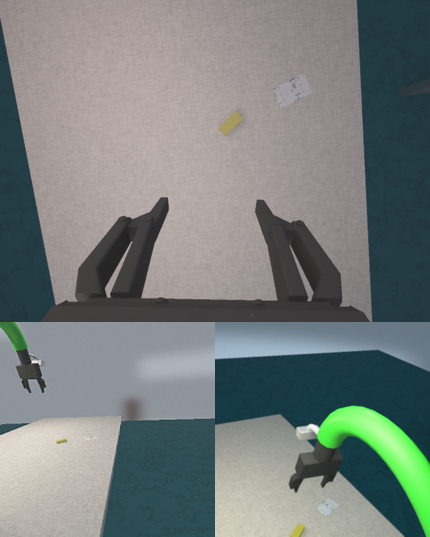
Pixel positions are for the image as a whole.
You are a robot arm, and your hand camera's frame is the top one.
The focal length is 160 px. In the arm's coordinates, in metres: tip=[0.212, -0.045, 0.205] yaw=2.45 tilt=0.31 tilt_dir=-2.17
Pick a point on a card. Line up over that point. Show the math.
Card: at (292, 90)
Going straight down, the gripper lands at: (216, 166)
Gap right in the picture ≈ 0.186 m
Gap up in the picture ≈ 0.198 m
Picture right, in the arm's axes = (cos(yaw), sin(yaw)) = (cos(2.45), sin(2.45)) = (-0.770, 0.638)
Picture up, in the arm's axes = (-sin(yaw), cos(yaw)) = (-0.638, -0.770)
Move = gap right · picture right + gap up · picture up = 0.186 · (-0.770, 0.638) + 0.198 · (-0.638, -0.770) = (-0.270, -0.034) m
Goal = tip + move = (0.212, -0.045) + (-0.270, -0.034) = (-0.058, -0.079) m
Distance to move = √((-0.270)² + (-0.034)²) = 0.272 m
Lined up to begin with (within 0.02 m)? 0.272 ≥ 0.02, so no
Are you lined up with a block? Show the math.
Block: at (231, 123)
Going straight down, the gripper lands at: (216, 166)
Gap right in the picture ≈ 0.032 m
Gap up in the picture ≈ 0.109 m
Picture right, in the arm's axes = (cos(yaw), sin(yaw)) = (cos(2.45), sin(2.45)) = (-0.770, 0.638)
Picture up, in the arm's axes = (-sin(yaw), cos(yaw)) = (-0.638, -0.770)
Move = gap right · picture right + gap up · picture up = 0.032 · (-0.770, 0.638) + 0.109 · (-0.638, -0.770) = (-0.094, -0.064) m
Goal = tip + move = (0.212, -0.045) + (-0.094, -0.064) = (0.118, -0.109) m
Distance to move = √((-0.094)² + (-0.064)²) = 0.114 m
Lined up (within 0.02 m)? 0.114 ≥ 0.02, so no
